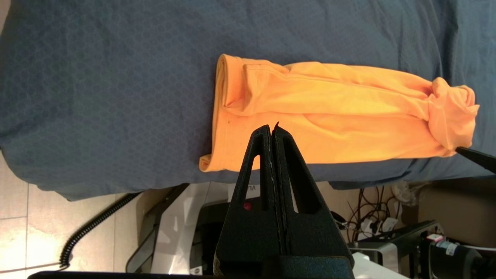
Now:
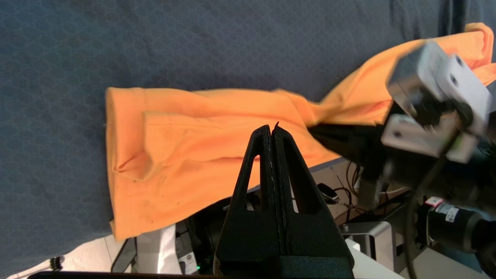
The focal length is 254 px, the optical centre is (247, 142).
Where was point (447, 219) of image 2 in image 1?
[447, 253]
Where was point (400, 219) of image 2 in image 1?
[404, 246]
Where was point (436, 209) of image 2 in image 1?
[437, 244]
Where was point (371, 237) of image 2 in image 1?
[379, 253]
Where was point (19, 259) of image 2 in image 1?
[138, 166]
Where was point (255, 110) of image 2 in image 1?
[310, 98]
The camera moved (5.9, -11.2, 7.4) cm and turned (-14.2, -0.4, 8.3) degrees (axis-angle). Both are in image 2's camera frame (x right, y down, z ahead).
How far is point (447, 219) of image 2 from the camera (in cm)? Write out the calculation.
In image 1: (447, 253)
Lens distortion: small
Without the rotation = (447, 253) rotated by (14.2, 0.4, -8.3) degrees = (447, 157)
Disparity in y = 157 - 219 = -62 px
Pixels from centre = 157 - 142 = 15 px
Depth = (focal length · move down - pixels from centre · move ahead) / disparity = (254 · (-11.2) - 15 · 7.4) / (-62) = (-2844.8 - 111) / (-62) = -2955.8 / (-62) = 47.7 cm
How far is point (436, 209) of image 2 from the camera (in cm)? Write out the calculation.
In image 1: (437, 244)
Lens distortion: small
Without the rotation = (437, 244) rotated by (14.2, 0.4, -8.3) degrees = (438, 150)
Disparity in y = 150 - 209 = -59 px
Pixels from centre = 150 - 142 = 8 px
Depth = (focal length · move down - pixels from centre · move ahead) / disparity = (254 · (-11.2) - 8 · 7.4) / (-59) = (-2844.8 - 59.2) / (-59) = -2904 / (-59) = 49.2 cm
